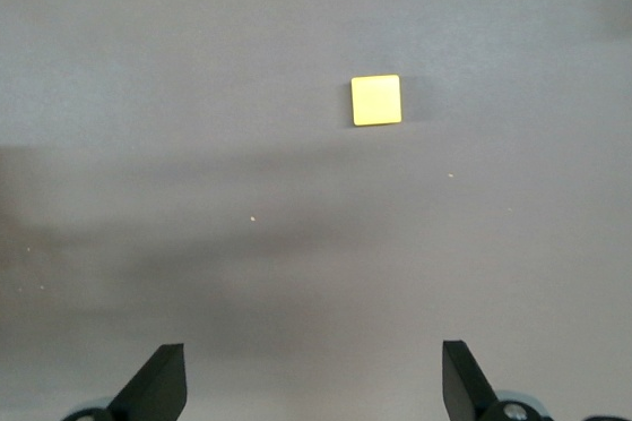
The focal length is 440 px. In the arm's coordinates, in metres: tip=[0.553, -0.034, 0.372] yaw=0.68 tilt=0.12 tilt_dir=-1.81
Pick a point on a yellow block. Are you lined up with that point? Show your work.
Yellow block: at (377, 100)
Spot straight below the gripper: (361, 182)
Offset right in the picture ~ 0.019 m
Offset up in the picture ~ 0.095 m
Picture right, in the arm's axes = (cos(yaw), sin(yaw)) = (cos(0.68), sin(0.68)) = (0.778, 0.629)
Picture up, in the arm's axes = (-sin(yaw), cos(yaw)) = (-0.629, 0.778)
Move = offset right * picture right + offset up * picture up = 0.019 * (0.778, 0.629) + 0.095 * (-0.629, 0.778) = (-0.045, 0.086) m
Target = tip + move = (0.553, -0.034) + (-0.045, 0.086) = (0.508, 0.052) m
Distance to move = sqrt((-0.045)**2 + 0.086**2) = 0.097 m
Lined up (within 0.02 m)? 0.097 >= 0.02, so no
